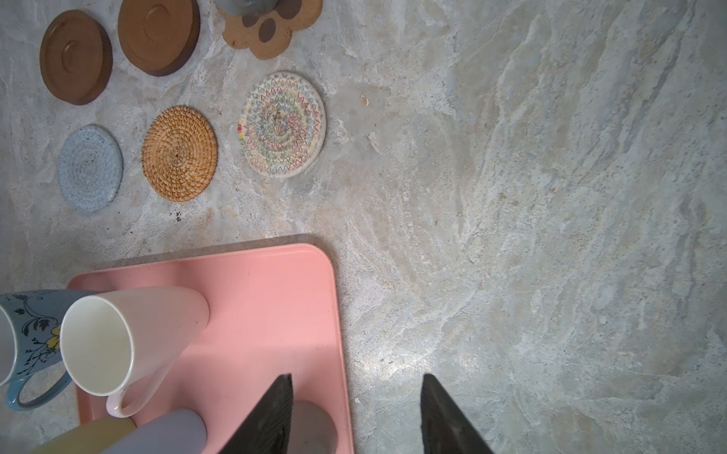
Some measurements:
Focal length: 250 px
**Question:** For alignment with the salmon-pink tray at column 271, row 333, what lateral step should the arm take?
**Answer:** 3.5 in left

**Question:** Suppose you drive the end effector forward by 5.3 in. Would you still come up short of the brown wooden disc at column 157, row 24?
**Answer:** yep

**Question:** With 10 in more along my pointing direction, would I still be short of the salmon-pink tray at column 271, row 333?
**Answer:** nope

**Question:** What's the vertical misalignment between the gripper heading and the brown wooden disc at column 157, row 24, seen in the wrist cam?
**Answer:** 6.8 in up

**Question:** Which way is the brown wooden disc at column 157, row 24 from the gripper, left or right?
**Answer:** left

